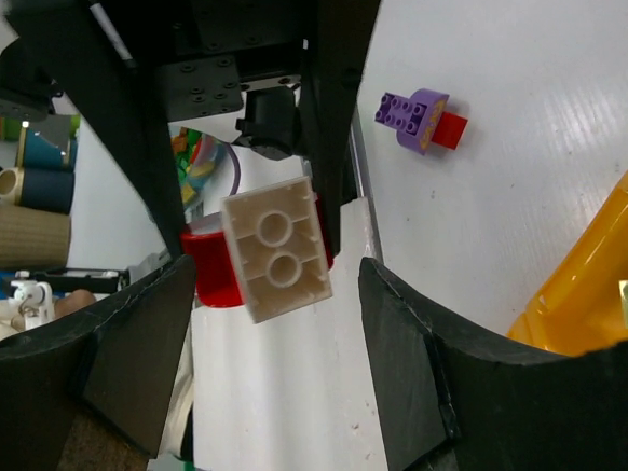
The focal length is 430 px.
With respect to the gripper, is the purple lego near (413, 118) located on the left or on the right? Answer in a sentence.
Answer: Measured against the claw, the purple lego near (413, 118) lies right.
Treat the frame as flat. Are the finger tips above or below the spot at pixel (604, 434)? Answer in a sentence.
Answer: In the frame, the finger tips are above the spot at pixel (604, 434).
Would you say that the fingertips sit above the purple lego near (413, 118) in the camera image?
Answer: No.
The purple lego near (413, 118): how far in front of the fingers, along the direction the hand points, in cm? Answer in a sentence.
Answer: Counting only the direction the gripper points, the purple lego near (413, 118) is ahead of the jaw tips by 23.7 cm.
